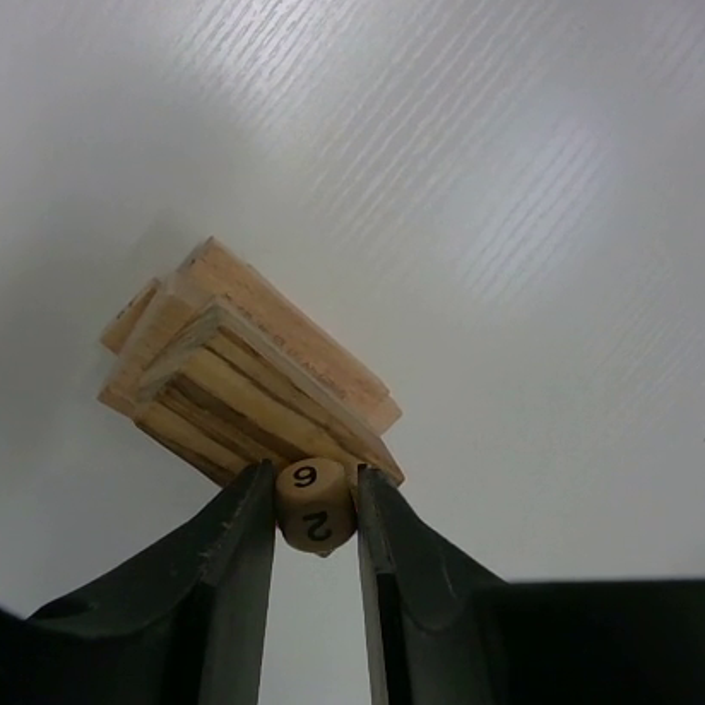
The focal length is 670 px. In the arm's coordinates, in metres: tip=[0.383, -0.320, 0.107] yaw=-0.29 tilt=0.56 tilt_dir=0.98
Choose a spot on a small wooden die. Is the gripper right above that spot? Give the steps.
Small wooden die: at (313, 503)
Spot straight below the gripper: (313, 477)
Error right in the image ≈ -0.002 m
Error up in the image ≈ -0.002 m
Image right, in the arm's axes = (cos(yaw), sin(yaw)) = (cos(-0.29), sin(-0.29)) = (0.958, -0.286)
Image up, in the arm's axes = (-sin(yaw), cos(yaw)) = (0.286, 0.958)
Move = error right × image right + error up × image up = -0.002 × (0.958, -0.286) + (-0.002) × (0.286, 0.958) = (-0.002, -0.001) m
Target = tip + move = (0.383, -0.320) + (-0.002, -0.001) = (0.381, -0.321) m
Length of the move = √((-0.002)² + (-0.001)²) = 0.002 m
Lined up (within 0.02 m)? 0.002 < 0.02, so yes
